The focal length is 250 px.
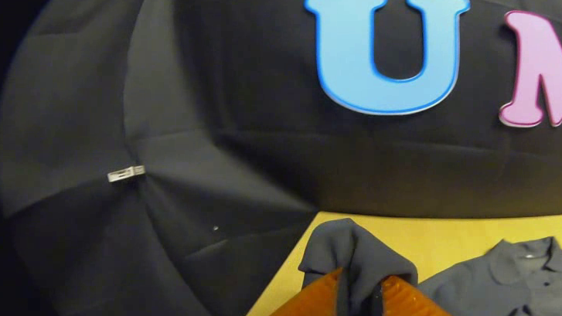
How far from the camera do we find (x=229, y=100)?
1.880 feet

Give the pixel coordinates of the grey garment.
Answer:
(547,299)

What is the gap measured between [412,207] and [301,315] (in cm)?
58.5

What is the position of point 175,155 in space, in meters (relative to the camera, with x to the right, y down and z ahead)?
(-0.274, -0.008, 0.598)

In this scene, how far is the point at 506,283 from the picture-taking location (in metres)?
0.262

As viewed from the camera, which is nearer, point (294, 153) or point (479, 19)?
point (479, 19)

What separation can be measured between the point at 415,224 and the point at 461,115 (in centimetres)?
34.8

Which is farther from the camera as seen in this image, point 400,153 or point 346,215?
point 346,215

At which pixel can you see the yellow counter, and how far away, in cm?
(454, 237), 46.3 cm

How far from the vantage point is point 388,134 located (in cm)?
47.7

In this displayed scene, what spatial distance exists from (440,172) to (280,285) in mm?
448

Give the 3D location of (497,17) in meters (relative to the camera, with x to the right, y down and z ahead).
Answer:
(0.390, -0.337, 0.271)

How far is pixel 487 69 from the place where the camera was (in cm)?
32.8

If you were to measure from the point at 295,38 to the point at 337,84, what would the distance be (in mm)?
144

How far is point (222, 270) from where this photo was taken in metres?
0.645

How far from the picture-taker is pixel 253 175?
0.648 m

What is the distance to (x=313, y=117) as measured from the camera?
0.519 metres

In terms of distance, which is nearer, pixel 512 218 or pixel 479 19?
pixel 479 19

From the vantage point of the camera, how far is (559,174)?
0.314 metres
